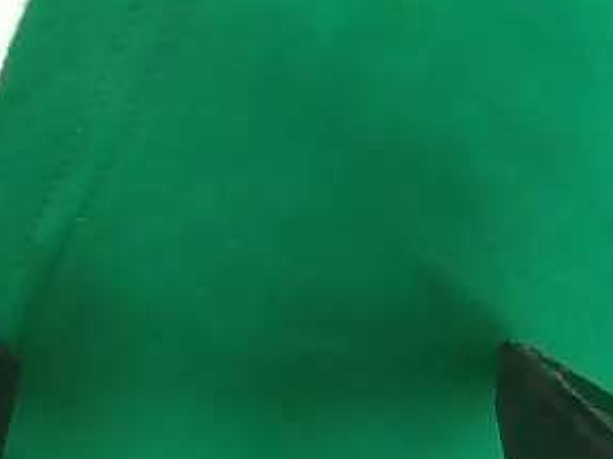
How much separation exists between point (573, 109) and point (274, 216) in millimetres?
54

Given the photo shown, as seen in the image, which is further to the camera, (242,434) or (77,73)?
(242,434)

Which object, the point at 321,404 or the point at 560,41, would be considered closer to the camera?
the point at 560,41

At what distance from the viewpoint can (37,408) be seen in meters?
0.155

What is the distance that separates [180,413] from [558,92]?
0.292 feet

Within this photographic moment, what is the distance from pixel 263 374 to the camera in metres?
0.155

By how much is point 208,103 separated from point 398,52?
1.27 inches

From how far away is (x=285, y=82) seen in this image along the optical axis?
13.7 centimetres

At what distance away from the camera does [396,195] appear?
144 mm

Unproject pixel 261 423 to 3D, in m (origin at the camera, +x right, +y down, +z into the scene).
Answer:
(-0.009, 0.037, 0.158)

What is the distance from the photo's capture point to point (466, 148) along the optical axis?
0.142 m

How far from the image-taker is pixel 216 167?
0.142 meters

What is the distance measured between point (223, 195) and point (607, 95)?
0.067m

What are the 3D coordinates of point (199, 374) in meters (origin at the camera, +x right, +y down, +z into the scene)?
(-0.020, 0.027, 0.154)

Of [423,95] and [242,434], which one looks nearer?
[423,95]

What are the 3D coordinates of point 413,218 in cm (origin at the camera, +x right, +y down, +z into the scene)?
(1.9, -0.2, 14.6)

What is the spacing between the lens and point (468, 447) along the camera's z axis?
0.161 metres

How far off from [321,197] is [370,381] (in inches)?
1.46

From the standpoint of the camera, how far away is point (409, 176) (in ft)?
0.469

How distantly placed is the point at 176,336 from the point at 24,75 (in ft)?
0.172

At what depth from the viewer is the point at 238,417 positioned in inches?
6.20
